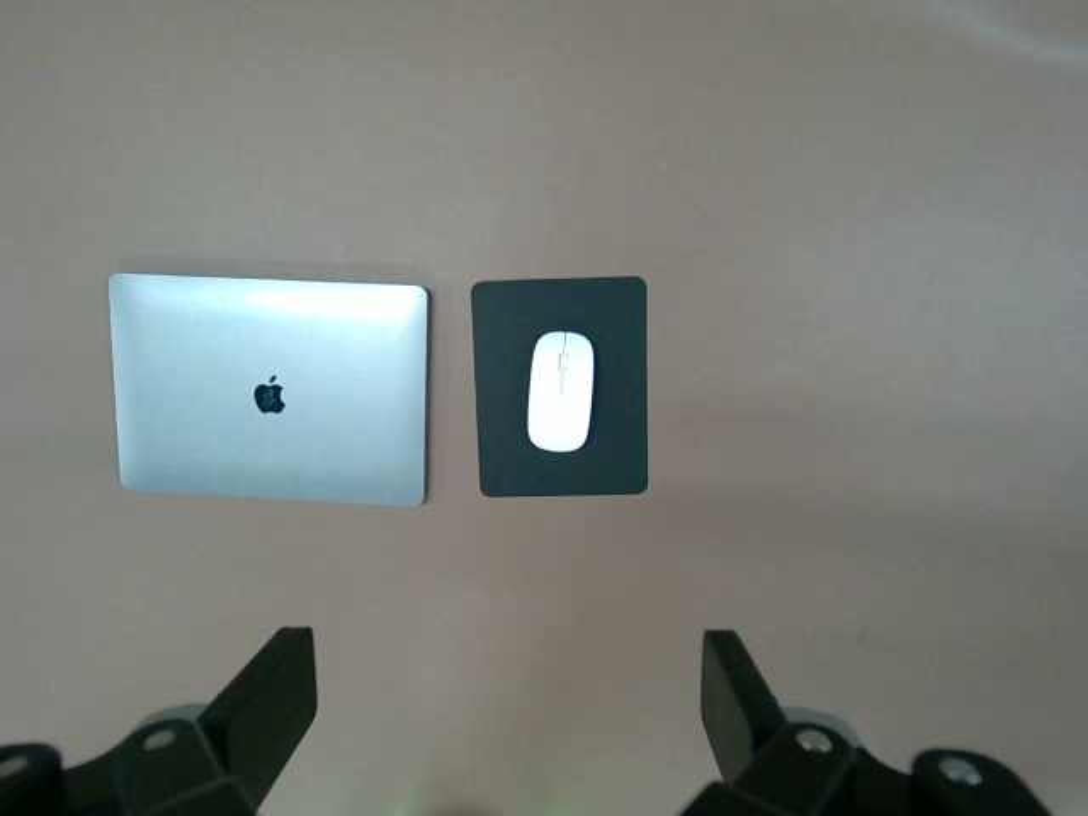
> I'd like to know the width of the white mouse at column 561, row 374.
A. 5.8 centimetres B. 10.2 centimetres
A
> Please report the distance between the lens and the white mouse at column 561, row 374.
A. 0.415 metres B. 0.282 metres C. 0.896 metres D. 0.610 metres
D
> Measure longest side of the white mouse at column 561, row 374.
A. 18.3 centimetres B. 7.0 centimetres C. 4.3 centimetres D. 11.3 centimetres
D
